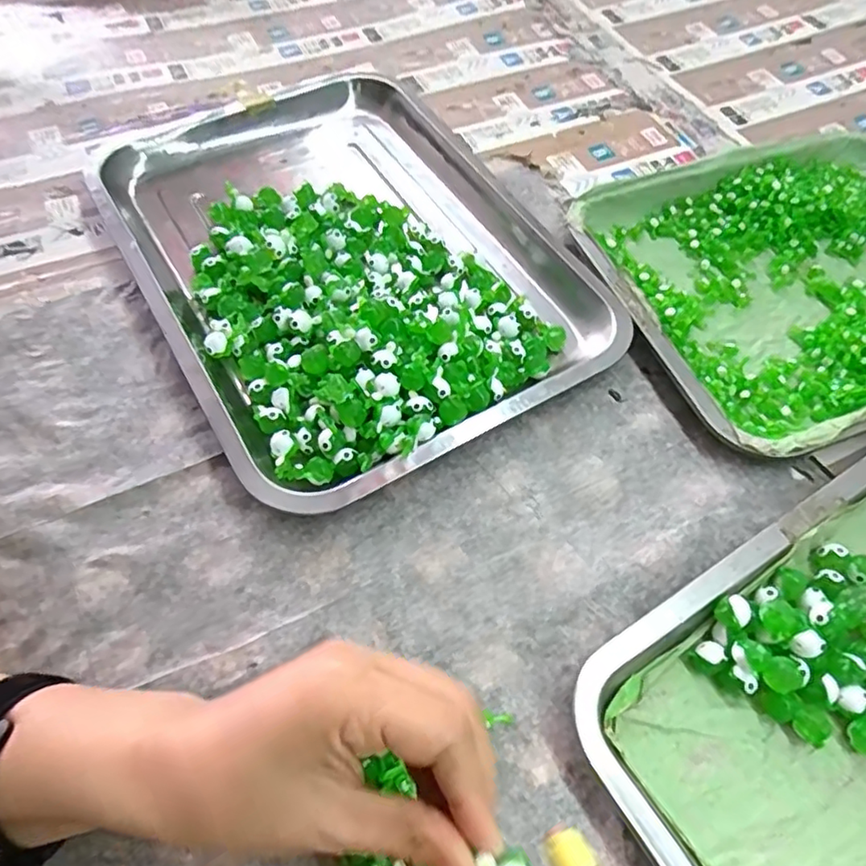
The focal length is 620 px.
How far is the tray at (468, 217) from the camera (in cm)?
43.2
